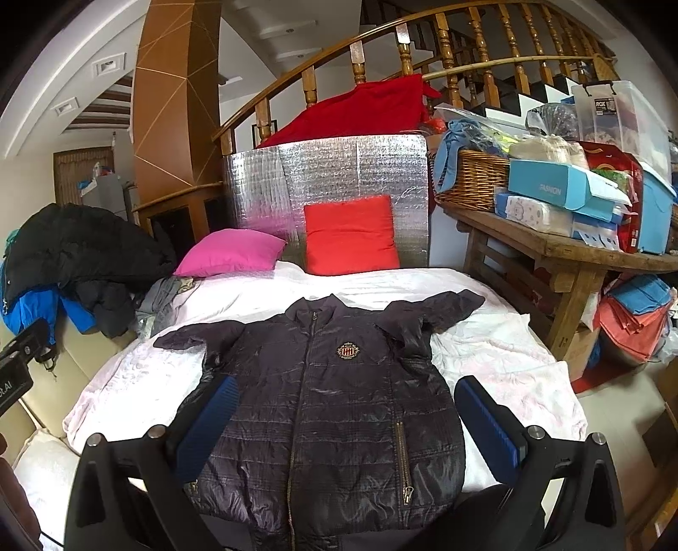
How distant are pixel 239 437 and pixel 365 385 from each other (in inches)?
9.76

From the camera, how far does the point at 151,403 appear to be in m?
0.45

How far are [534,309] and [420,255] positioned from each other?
25.97 inches

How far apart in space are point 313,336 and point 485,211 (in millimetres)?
711

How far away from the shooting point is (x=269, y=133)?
110.4 centimetres

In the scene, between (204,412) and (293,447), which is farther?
(293,447)

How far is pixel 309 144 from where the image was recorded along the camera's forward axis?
1.07 meters

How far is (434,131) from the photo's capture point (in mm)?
802

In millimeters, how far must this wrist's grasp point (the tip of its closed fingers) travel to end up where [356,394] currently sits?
348

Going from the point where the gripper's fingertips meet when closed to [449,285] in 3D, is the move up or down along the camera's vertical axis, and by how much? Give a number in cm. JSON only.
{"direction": "up", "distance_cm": 8.0}

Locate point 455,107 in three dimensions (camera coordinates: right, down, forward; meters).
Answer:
(0.389, -0.658, 0.662)

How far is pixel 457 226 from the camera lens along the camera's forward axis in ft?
4.04

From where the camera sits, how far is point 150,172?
90.8 centimetres

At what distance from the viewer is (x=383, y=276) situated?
96.3 centimetres

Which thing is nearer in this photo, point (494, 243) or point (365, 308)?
point (365, 308)

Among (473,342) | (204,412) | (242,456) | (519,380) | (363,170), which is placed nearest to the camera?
(204,412)

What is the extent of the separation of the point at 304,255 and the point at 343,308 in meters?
0.67

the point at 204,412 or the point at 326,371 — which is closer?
the point at 204,412

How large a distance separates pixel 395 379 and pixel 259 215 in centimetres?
108.8

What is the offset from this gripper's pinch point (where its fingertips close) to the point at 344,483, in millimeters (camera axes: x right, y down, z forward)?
(1, 225, 170)

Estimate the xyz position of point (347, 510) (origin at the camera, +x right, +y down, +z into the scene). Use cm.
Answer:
(0.6, 28.6, 26.4)

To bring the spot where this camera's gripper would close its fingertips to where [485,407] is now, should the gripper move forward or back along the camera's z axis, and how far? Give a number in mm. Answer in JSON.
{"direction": "back", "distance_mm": 47}

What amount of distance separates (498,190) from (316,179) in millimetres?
818

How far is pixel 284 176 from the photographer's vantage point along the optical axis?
114.3cm

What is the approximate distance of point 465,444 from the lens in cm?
33.4

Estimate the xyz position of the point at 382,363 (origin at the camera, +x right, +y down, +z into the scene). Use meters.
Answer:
(0.080, 0.134, 0.517)

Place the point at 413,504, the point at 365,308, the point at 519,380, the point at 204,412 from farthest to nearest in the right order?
the point at 365,308, the point at 519,380, the point at 413,504, the point at 204,412
